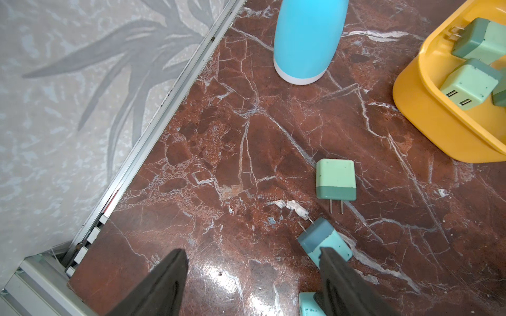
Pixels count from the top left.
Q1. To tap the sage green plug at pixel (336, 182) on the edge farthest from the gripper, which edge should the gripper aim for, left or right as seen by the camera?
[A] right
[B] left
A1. [A]

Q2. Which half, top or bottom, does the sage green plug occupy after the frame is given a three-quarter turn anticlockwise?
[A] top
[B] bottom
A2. [B]

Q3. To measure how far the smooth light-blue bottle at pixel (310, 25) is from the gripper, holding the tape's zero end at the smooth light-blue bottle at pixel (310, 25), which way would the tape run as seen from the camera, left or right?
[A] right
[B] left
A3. [B]

